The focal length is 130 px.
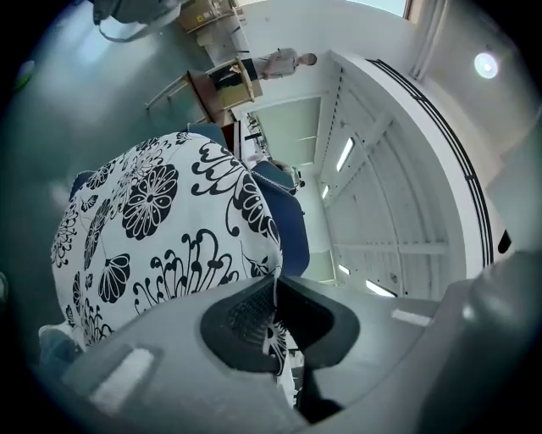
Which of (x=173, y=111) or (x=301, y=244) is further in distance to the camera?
(x=173, y=111)

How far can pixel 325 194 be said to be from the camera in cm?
469.3

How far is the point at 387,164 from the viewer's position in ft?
5.414

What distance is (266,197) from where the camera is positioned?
1.295 feet

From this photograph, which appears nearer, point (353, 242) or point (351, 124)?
point (351, 124)

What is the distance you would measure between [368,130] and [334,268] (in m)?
4.505

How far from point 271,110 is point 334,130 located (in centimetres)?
200.1

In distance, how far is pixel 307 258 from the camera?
1.384 ft

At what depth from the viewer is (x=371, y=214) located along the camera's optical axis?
251.2 cm

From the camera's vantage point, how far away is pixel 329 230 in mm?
4607

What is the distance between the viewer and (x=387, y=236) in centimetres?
201.5

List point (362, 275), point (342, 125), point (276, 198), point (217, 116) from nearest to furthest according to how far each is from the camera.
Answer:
point (276, 198) → point (217, 116) → point (342, 125) → point (362, 275)

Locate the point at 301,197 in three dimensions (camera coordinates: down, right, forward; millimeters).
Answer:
(-695, 1193, 4943)

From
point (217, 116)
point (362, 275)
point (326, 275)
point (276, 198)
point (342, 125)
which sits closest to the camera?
point (276, 198)

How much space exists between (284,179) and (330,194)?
4.610 metres

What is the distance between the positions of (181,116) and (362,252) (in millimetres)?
4526

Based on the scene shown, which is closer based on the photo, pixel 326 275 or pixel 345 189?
pixel 345 189

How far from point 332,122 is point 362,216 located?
2.952 meters

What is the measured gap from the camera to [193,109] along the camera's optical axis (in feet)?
3.232

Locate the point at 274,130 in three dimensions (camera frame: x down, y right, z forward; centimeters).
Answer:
(-266.6, 10.0, 356.6)

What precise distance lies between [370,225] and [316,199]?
8.144ft

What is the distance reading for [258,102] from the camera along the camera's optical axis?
2.544 metres

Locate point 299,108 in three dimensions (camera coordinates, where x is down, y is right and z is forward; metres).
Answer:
(-2.909, 0.750, 2.830)
